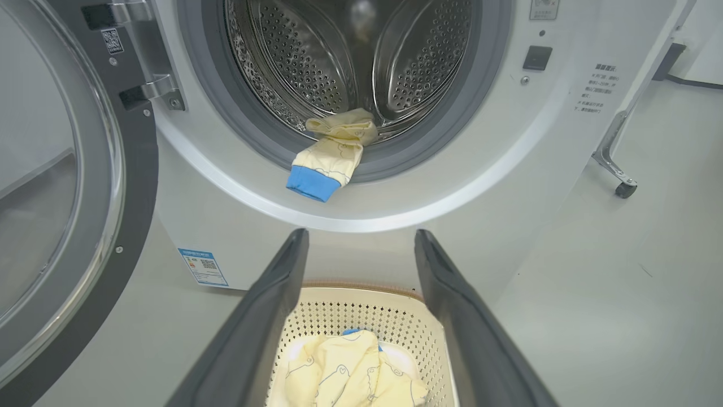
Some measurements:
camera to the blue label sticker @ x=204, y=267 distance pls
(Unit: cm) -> 51.1 cm
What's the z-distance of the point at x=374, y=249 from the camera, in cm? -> 43.1 cm
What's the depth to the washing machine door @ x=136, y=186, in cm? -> 28.3 cm
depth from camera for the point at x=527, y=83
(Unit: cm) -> 27.5 cm
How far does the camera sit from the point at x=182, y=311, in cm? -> 53.2 cm
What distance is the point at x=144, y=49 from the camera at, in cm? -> 27.1 cm
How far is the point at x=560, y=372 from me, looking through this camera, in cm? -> 46.8 cm
